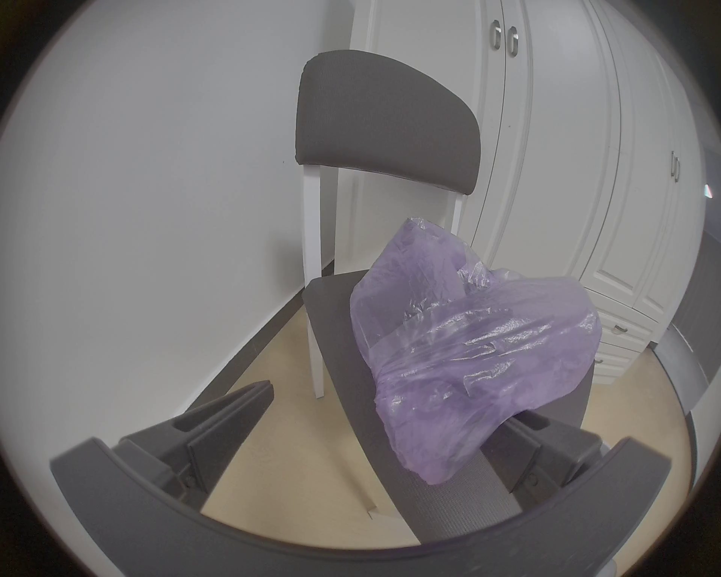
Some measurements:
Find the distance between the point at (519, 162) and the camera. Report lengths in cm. 33.4 centimetres
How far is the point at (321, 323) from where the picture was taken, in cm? 21.9 centimetres
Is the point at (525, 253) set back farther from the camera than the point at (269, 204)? no
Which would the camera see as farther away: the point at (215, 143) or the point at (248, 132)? the point at (248, 132)
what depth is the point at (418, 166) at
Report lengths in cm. 28.6 centimetres
